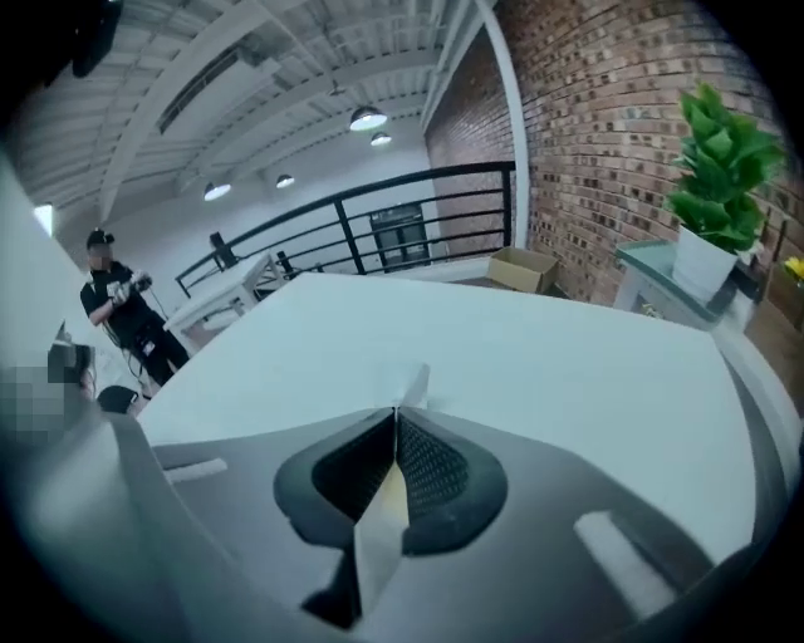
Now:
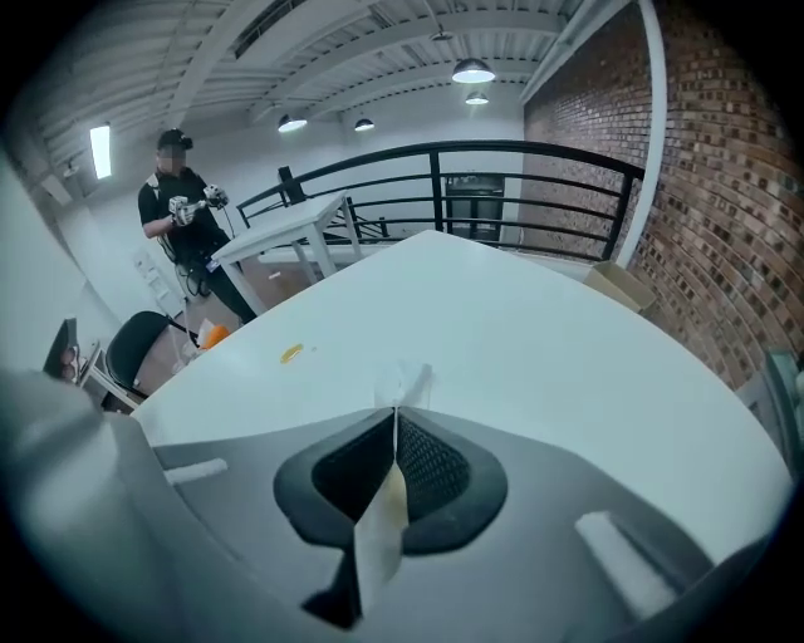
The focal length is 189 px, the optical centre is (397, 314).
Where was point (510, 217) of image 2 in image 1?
[434, 235]
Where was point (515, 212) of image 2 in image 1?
[437, 230]
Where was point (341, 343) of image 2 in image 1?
[243, 342]
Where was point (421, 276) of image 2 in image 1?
[286, 302]
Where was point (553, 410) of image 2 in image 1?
[314, 337]
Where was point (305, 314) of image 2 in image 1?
[229, 337]
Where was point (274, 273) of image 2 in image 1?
hidden
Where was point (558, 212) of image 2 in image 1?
[467, 220]
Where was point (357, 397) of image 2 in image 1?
[244, 357]
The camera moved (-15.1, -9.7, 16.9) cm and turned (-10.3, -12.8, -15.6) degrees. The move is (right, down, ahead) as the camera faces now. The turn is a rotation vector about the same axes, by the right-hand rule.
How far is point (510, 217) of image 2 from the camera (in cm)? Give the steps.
Match in image 1: (434, 235)
Lens distortion: too large to triangulate
Estimated depth ~ 506.1 cm
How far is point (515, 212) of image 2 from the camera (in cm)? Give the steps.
Match in image 1: (437, 230)
Lens distortion: too large to triangulate
Estimated depth ~ 486.3 cm
